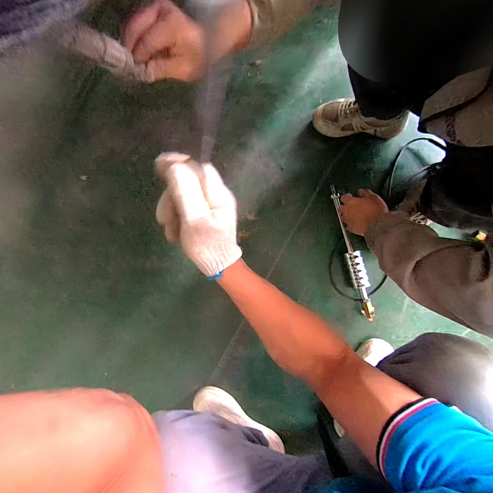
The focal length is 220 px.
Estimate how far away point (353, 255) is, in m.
0.606
